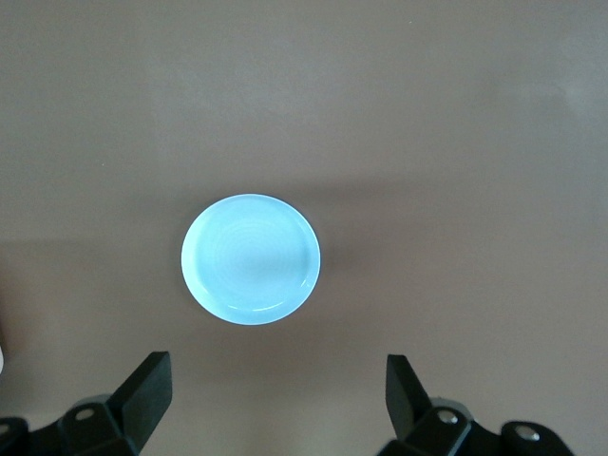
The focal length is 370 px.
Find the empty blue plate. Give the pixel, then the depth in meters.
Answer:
(252,259), 0.509 meters

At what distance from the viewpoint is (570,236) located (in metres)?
0.55

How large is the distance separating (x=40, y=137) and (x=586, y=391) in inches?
36.04

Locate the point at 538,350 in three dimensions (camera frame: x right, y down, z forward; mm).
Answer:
(379, 197, 595)

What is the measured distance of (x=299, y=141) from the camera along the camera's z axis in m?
0.48

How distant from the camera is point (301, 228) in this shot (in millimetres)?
501

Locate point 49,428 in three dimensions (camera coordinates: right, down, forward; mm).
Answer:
(-74, 57, 105)

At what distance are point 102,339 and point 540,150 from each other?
0.68 m

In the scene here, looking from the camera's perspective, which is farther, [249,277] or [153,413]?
[249,277]

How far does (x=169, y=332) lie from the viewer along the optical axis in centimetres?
52.6

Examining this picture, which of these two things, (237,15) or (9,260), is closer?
(237,15)

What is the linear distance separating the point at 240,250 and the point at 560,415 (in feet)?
2.03

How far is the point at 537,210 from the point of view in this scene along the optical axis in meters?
0.54

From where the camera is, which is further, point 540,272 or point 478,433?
point 540,272

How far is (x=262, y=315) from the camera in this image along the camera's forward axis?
0.52m

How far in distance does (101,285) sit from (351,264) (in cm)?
34.9

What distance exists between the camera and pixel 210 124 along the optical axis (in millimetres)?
466

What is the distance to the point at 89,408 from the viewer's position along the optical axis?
0.369 ft
